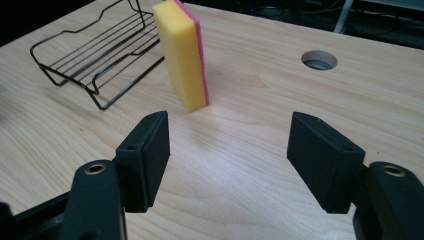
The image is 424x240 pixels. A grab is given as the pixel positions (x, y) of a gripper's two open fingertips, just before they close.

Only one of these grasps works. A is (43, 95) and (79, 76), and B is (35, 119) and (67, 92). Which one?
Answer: A

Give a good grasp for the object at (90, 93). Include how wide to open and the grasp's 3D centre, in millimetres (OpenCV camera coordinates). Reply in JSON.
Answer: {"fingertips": [[53, 96], [77, 78]], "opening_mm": 42, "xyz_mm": [-204, -47, 302]}

